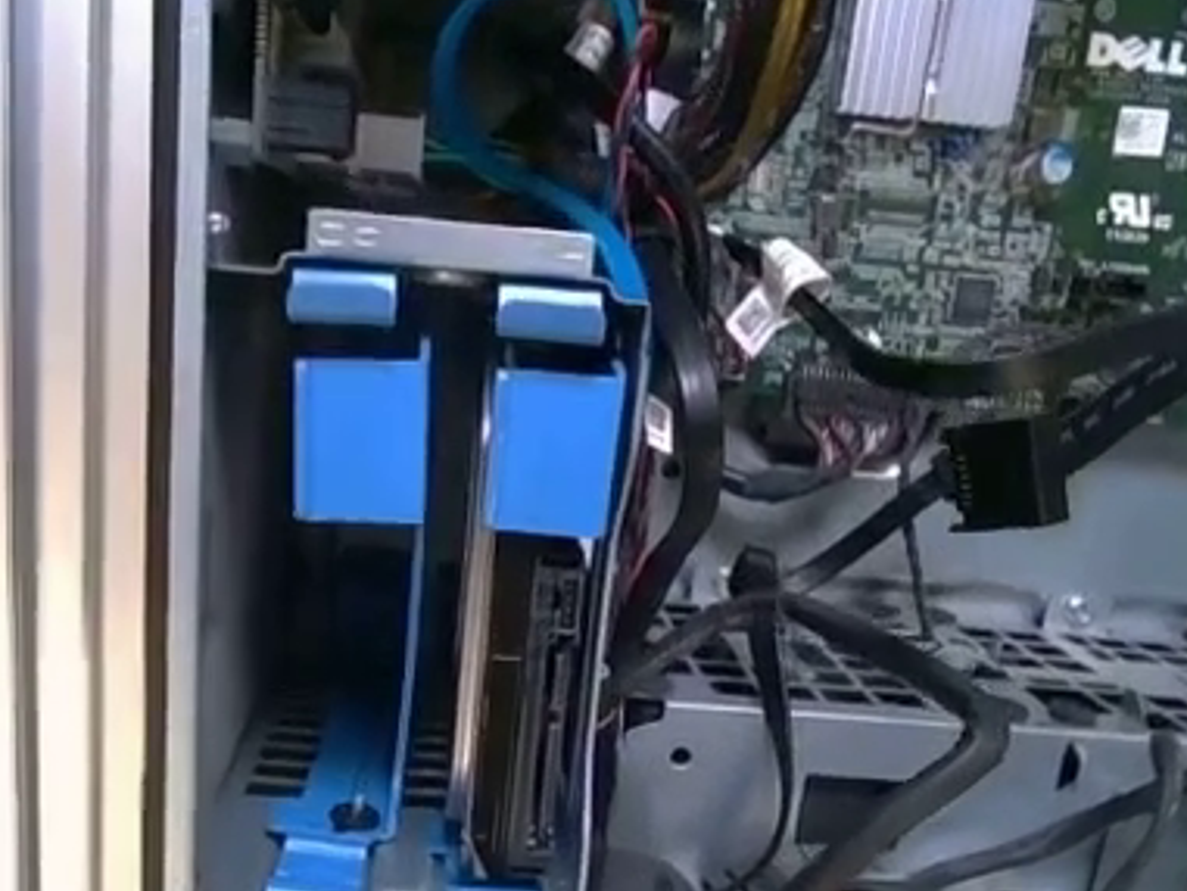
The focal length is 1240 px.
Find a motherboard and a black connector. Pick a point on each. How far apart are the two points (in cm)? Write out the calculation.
Motherboard: pixel (1169, 95), depth ≈ 30.9 cm
Black connector: pixel (1004, 462), depth ≈ 15.4 cm
Difference in the image plane ≈ 15.8 cm
Depth difference = 30.9 - 15.4 = 15.5 cm
Straight-line distance = sqrt(difference in the image plane^2 + depth difference^2) = sqrt(15.8^2 + 15.5^2) = 22.1 cm
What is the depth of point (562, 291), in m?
0.191
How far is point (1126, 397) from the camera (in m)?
0.174
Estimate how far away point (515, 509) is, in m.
0.199
